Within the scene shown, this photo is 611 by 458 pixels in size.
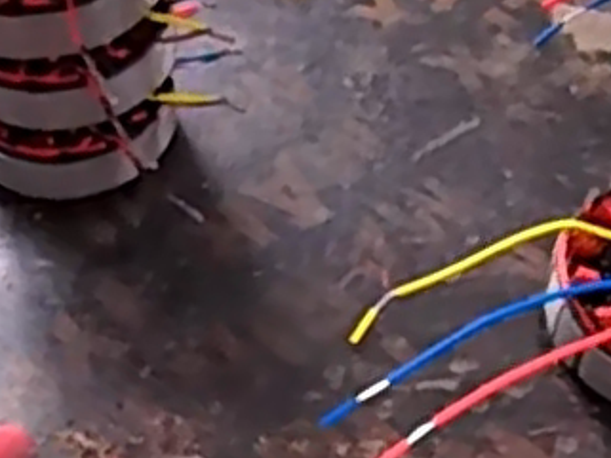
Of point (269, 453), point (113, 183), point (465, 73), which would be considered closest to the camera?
point (269, 453)

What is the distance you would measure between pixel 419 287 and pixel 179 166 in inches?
4.53

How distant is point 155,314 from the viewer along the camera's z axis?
17.78 inches

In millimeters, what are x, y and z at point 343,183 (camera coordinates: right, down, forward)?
(15, -19, 490)

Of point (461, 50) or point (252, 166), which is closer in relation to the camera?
point (252, 166)

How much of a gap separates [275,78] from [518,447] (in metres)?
0.198

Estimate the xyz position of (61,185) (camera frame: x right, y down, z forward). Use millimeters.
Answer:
(-96, -17, 468)

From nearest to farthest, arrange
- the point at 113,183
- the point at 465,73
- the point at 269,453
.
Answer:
the point at 269,453, the point at 113,183, the point at 465,73

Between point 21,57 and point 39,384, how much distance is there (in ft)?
0.387

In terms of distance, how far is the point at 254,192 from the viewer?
48.7cm

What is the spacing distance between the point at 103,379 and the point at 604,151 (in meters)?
0.229

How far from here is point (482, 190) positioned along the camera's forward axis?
49.1 cm

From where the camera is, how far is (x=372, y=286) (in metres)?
0.463

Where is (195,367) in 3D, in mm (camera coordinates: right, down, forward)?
(-40, 50, 437)

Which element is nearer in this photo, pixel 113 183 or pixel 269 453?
pixel 269 453

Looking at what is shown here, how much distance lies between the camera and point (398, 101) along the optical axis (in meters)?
0.522

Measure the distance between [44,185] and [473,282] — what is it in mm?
171

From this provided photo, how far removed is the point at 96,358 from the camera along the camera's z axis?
0.440 metres

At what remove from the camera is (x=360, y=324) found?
44.6 cm

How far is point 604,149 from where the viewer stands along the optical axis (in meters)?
0.508

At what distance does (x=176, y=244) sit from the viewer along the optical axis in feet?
1.544

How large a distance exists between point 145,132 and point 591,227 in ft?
0.567
